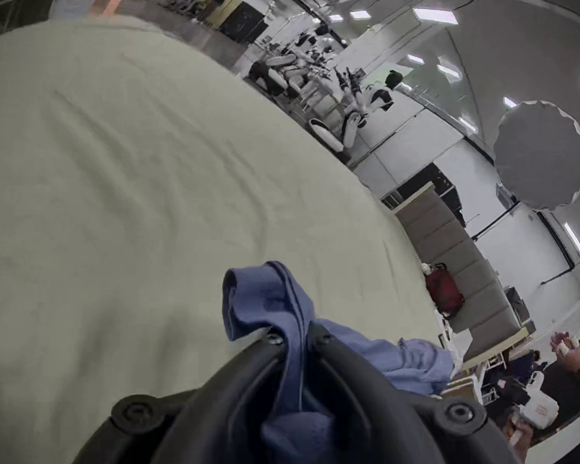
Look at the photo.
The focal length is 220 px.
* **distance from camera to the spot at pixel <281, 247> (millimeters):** 322
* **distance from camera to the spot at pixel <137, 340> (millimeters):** 125
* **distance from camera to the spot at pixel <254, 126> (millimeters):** 540
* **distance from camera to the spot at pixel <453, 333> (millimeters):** 826
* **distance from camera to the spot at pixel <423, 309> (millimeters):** 700
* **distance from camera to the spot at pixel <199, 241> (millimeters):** 222
